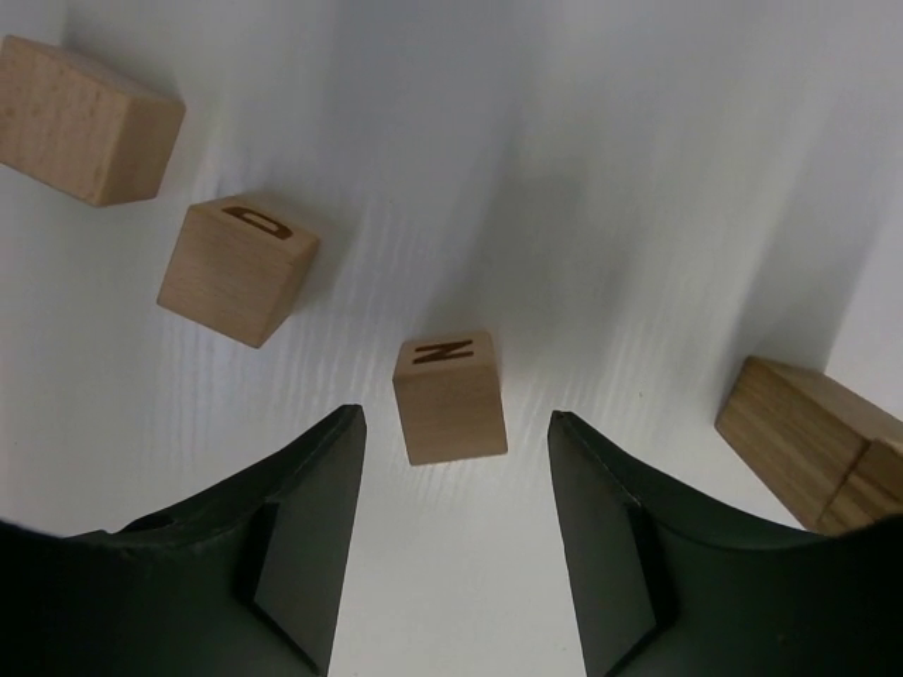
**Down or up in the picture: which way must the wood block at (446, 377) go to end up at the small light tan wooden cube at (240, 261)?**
Up.

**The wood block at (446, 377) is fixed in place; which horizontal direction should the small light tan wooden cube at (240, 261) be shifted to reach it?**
Right.

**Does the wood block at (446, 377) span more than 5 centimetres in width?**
No.

